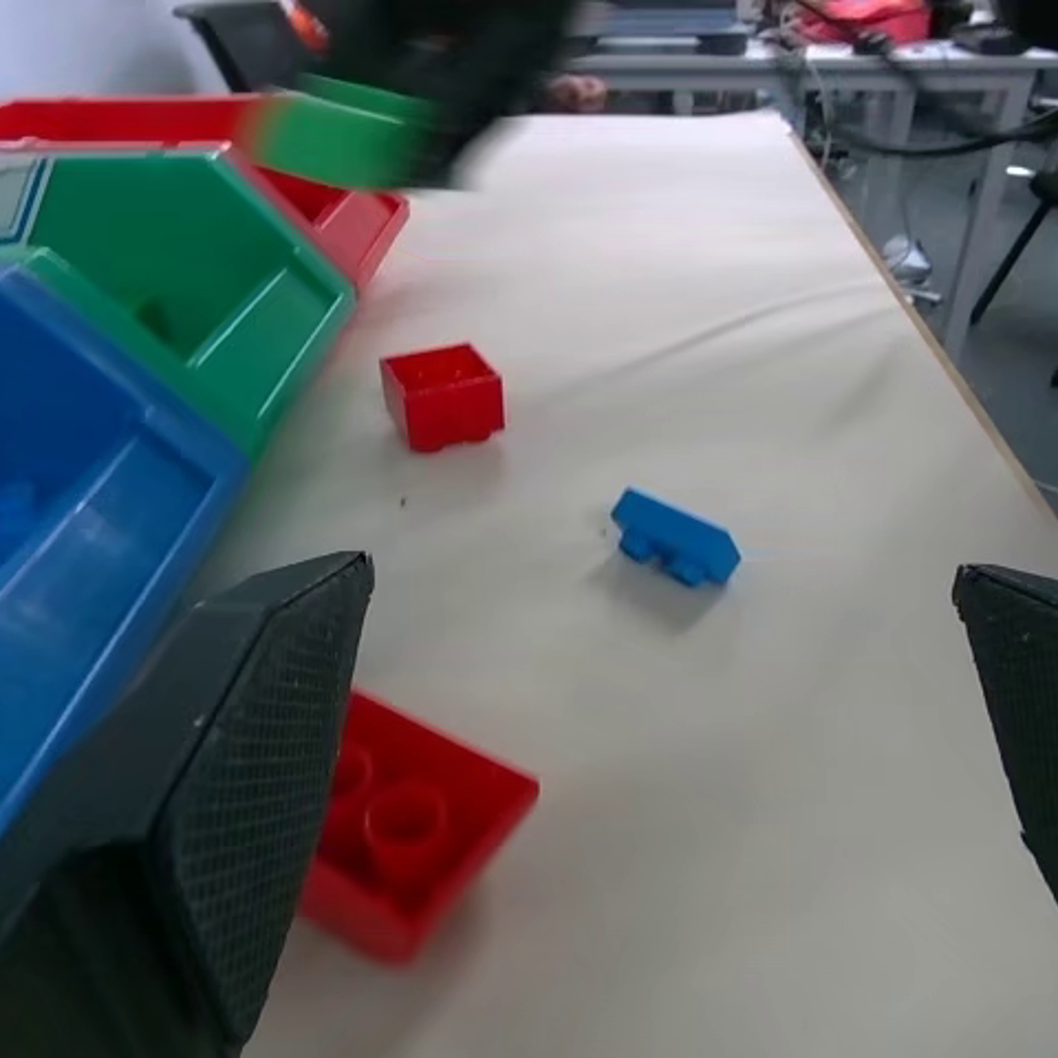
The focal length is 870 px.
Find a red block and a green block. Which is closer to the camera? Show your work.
Red block: pixel (424, 810), depth ≈ 13.9 cm
Green block: pixel (214, 340), depth ≈ 23.3 cm
Compare the depths: 13.9 < 23.3
Closer: red block
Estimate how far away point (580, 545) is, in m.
0.232
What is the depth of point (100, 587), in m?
0.162
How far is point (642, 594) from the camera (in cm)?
21.5
